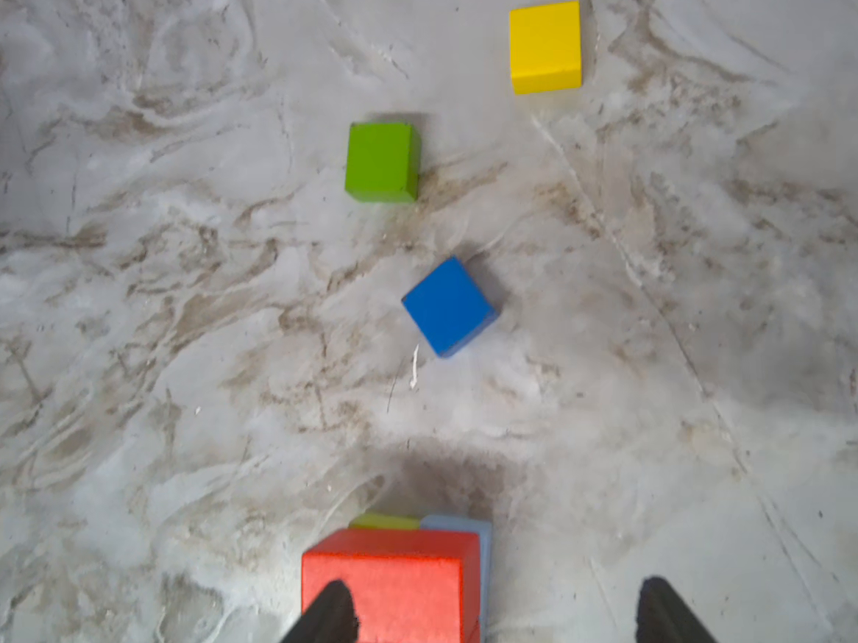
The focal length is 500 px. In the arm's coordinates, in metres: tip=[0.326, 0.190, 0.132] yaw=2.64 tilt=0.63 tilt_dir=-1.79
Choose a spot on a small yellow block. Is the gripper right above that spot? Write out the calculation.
Small yellow block: pixel (547, 24)
Where the gripper would land: (547, 489)
Offset right in the picture ≈ 0.006 m
Offset up in the picture ≈ 0.184 m
Picture right, in the arm's axes = (cos(yaw), sin(yaw)) = (cos(2.64), sin(2.64)) = (-0.877, 0.481)
Picture up, in the arm's axes = (-sin(yaw), cos(yaw)) = (-0.481, -0.877)
Move = offset right × picture right + offset up × picture up = 0.006 × (-0.877, 0.481) + 0.184 × (-0.481, -0.877) = (-0.094, -0.158) m
Target = tip + move = (0.326, 0.190) + (-0.094, -0.158) = (0.232, 0.032) m
Length of the move = √((-0.094)² + (-0.158)²) = 0.184 m
Lined up (within 0.02 m)? 0.184 ≥ 0.02, so no
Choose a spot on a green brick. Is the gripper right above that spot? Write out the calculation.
Green brick: pixel (381, 168)
Where the gripper would land: (547, 489)
Offset right in the picture ≈ -0.069 m
Offset up in the picture ≈ 0.130 m
Picture right, in the arm's axes = (cos(yaw), sin(yaw)) = (cos(2.64), sin(2.64)) = (-0.877, 0.481)
Picture up, in the arm's axes = (-sin(yaw), cos(yaw)) = (-0.481, -0.877)
Move = offset right × picture right + offset up × picture up = -0.069 × (-0.877, 0.481) + 0.130 × (-0.481, -0.877) = (-0.002, -0.147) m
Target = tip + move = (0.326, 0.190) + (-0.002, -0.147) = (0.324, 0.043) m
Length of the move = √((-0.002)² + (-0.147)²) = 0.147 m
Lined up (within 0.02 m)? 0.147 ≥ 0.02, so no
